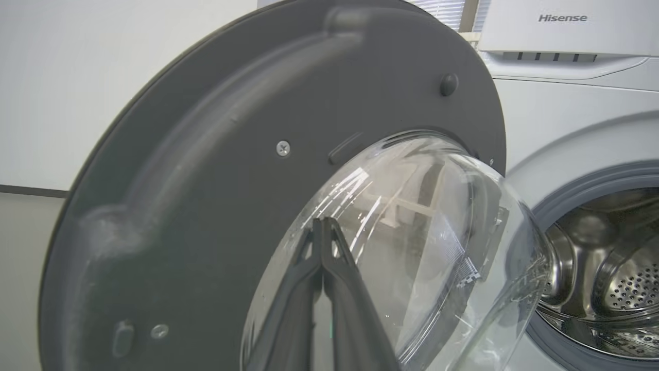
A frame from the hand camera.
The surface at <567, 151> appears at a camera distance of 12.6 inches.
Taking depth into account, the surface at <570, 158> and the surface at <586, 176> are 1.2 inches apart.
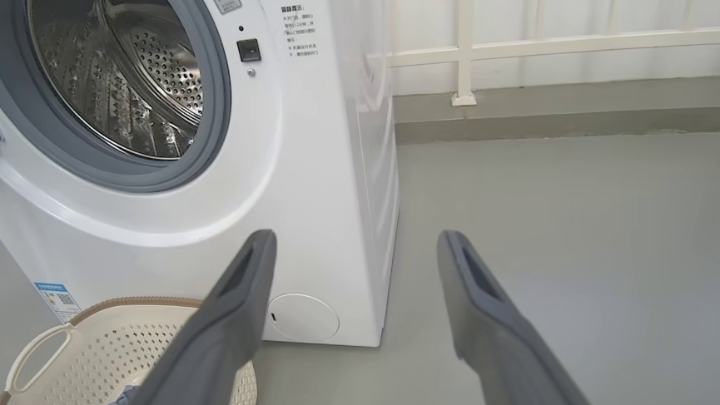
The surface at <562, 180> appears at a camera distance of 37.7 inches.
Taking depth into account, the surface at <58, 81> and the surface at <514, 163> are 37.3 inches apart.
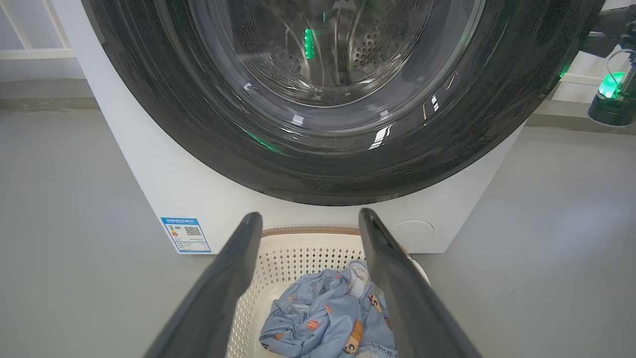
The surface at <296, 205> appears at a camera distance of 16.6 inches.
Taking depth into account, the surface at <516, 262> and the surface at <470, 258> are 4.2 inches apart.
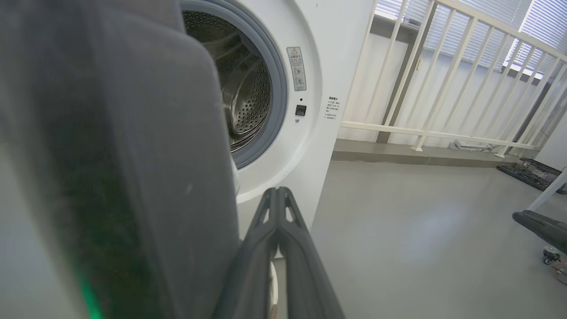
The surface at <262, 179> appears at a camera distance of 20.0 inches.
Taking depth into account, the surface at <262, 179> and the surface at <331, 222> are 18.2 inches apart.
